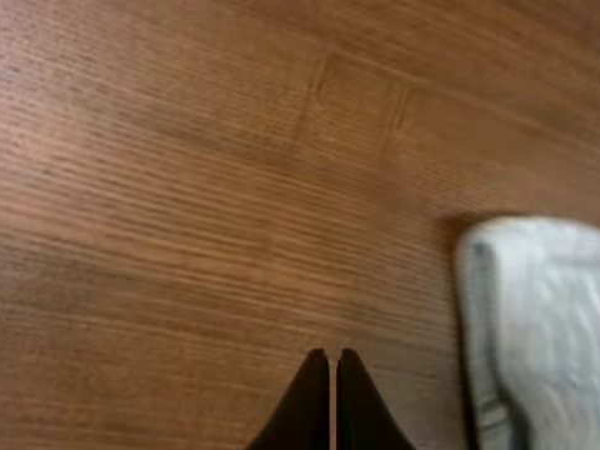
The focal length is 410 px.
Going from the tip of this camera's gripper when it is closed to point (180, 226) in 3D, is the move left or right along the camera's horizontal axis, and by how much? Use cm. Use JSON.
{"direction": "left", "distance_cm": 5.1}

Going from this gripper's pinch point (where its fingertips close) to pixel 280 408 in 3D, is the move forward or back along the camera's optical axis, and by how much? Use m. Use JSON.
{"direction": "back", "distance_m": 0.028}

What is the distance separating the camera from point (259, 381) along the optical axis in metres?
0.161

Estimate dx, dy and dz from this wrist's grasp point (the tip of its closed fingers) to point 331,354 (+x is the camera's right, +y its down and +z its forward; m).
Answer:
(0.005, 0.019, 0.070)

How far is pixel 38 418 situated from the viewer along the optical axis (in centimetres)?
14.7

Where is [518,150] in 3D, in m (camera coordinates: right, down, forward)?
(0.099, -0.034, 0.175)

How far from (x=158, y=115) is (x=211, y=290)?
0.066 metres

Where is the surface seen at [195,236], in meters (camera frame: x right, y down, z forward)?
(-0.038, 0.004, 0.153)

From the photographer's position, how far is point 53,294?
146 millimetres

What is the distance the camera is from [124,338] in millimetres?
151

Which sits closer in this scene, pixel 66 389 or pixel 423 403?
pixel 66 389

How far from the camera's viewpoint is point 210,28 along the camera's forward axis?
149 mm

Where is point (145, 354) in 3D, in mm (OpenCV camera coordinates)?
(-56, 47, 152)

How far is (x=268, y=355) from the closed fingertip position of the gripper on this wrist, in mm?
71

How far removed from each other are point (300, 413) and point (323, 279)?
3.90 inches

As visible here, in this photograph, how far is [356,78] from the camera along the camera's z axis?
0.160m

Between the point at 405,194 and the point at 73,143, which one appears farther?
the point at 405,194

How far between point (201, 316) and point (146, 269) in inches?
1.03

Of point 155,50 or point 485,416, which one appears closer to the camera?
point 155,50

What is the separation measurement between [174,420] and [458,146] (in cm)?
15.8

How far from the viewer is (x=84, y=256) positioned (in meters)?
0.147

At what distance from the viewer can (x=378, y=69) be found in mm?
161

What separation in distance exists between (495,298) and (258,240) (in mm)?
110

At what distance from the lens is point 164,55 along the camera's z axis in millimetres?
147

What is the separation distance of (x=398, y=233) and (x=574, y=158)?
0.097 metres
